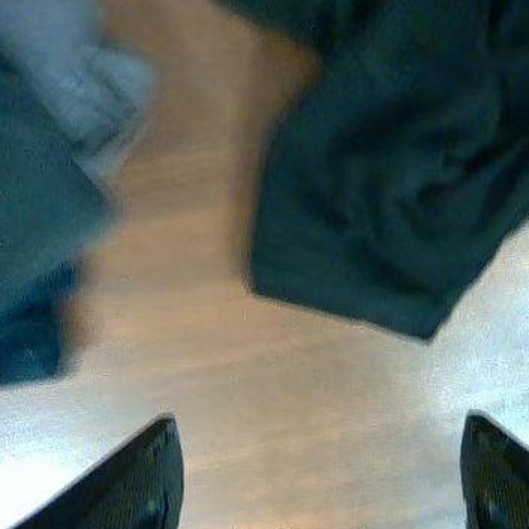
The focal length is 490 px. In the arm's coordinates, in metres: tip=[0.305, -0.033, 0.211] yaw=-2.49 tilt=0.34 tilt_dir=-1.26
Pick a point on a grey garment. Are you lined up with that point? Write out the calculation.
Grey garment: at (92, 81)
Going straight down, the gripper lands at: (283, 278)
Error right in the picture ~ -0.102 m
Error up in the picture ~ 0.108 m
Picture right, in the arm's axes = (cos(yaw), sin(yaw)) = (cos(-2.49), sin(-2.49)) = (-0.795, -0.606)
Picture up, in the arm's axes = (-sin(yaw), cos(yaw)) = (0.606, -0.795)
Move = error right * picture right + error up * picture up = -0.102 * (-0.795, -0.606) + 0.108 * (0.606, -0.795) = (0.147, -0.024) m
Target = tip + move = (0.305, -0.033) + (0.147, -0.024) = (0.452, -0.057) m
Length of the move = sqrt(0.147**2 + (-0.024)**2) = 0.149 m
Lined up (within 0.02 m)? 0.149 >= 0.02, so no
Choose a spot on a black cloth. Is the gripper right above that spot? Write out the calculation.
Black cloth: at (489, 99)
Going straight down, the gripper lands at: (283, 278)
Error right in the picture ~ 0.115 m
Error up in the picture ~ 0.106 m
Picture right, in the arm's axes = (cos(yaw), sin(yaw)) = (cos(-2.49), sin(-2.49)) = (-0.795, -0.606)
Picture up, in the arm's axes = (-sin(yaw), cos(yaw)) = (0.606, -0.795)
Move = error right * picture right + error up * picture up = 0.115 * (-0.795, -0.606) + 0.106 * (0.606, -0.795) = (-0.027, -0.154) m
Target = tip + move = (0.305, -0.033) + (-0.027, -0.154) = (0.278, -0.187) m
Length of the move = sqrt((-0.027)**2 + (-0.154)**2) = 0.156 m
Lined up (within 0.02 m)? 0.156 >= 0.02, so no
